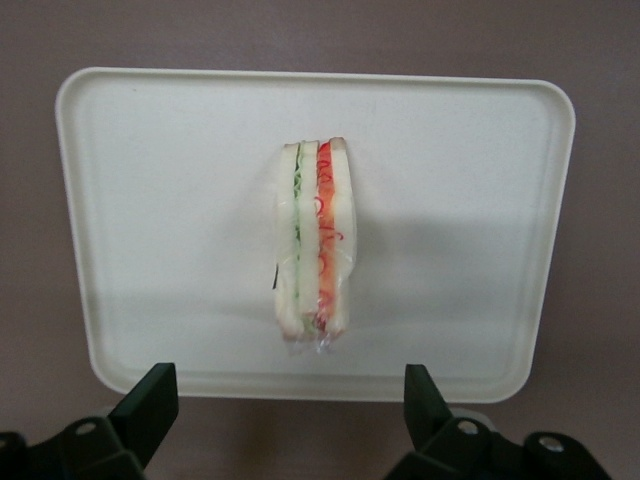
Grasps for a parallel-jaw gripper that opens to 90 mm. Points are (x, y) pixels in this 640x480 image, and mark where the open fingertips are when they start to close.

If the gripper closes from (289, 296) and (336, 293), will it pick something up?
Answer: No

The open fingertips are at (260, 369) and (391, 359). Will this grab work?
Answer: No

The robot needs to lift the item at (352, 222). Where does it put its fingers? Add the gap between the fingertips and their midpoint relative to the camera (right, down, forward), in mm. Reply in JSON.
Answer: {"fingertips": [[263, 293], [367, 285]], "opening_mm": 65, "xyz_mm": [-5, 28, 243]}

